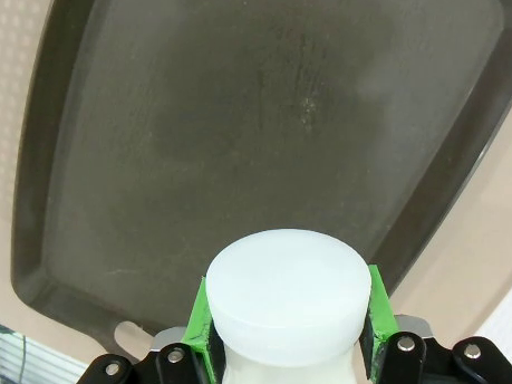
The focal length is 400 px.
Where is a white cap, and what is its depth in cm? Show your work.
Pixel: (287, 289)
Endpoints: (208, 297), (368, 297)
Size in pixels = 368 - 208 = 160 px
Real size: about 4.8 cm
Distance from the camera = focal length * real size / size in pixels = 400 * 4.8 / 160 = 12.0 cm
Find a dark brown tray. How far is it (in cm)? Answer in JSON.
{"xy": [247, 79], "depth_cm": 24.4}
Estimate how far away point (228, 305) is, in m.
0.112
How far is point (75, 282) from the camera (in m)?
0.316
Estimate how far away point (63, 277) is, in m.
0.313
